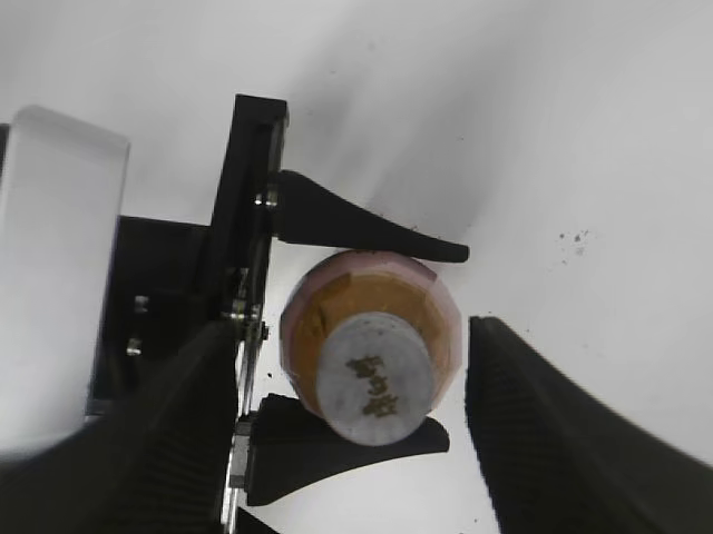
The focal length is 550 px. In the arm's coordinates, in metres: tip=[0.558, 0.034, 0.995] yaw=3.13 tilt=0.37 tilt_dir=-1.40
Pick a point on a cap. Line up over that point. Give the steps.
Cap: pixel (373, 379)
Going straight down, the gripper lands at: (355, 354)
Gap right in the picture ≈ 0.004 m
Gap up in the picture ≈ -0.006 m
Picture right, in the arm's axes = (cos(yaw), sin(yaw)) = (cos(3.13), sin(3.13)) = (-1.000, 0.012)
Picture up, in the arm's axes = (-sin(yaw), cos(yaw)) = (-0.012, -1.000)
Move = gap right × picture right + gap up × picture up = 0.004 × (-1.000, 0.012) + (-0.006) × (-0.012, -1.000) = (-0.004, 0.006) m
Goal = tip + move = (0.558, 0.034) + (-0.004, 0.006) = (0.554, 0.040) m
Distance to move = √((-0.004)² + 0.006²) = 0.007 m
Lined up before moving (within 0.02 m)? 0.007 < 0.02, so yes
